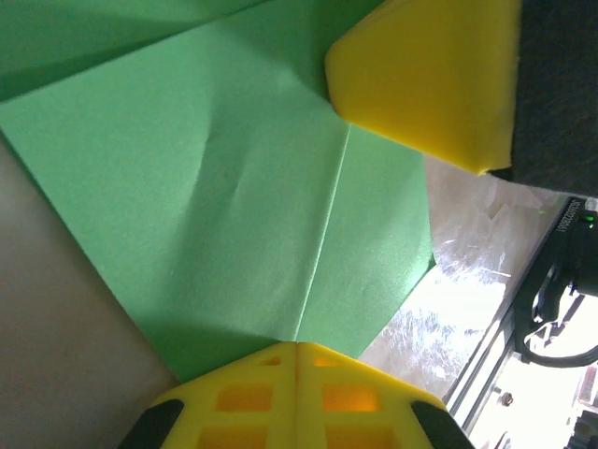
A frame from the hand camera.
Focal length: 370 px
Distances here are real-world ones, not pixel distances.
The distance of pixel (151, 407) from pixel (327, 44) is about eight centimetres.
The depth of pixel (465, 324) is eighteen centimetres.
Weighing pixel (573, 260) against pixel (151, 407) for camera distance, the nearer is pixel (151, 407).
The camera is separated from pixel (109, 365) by six centimetres.
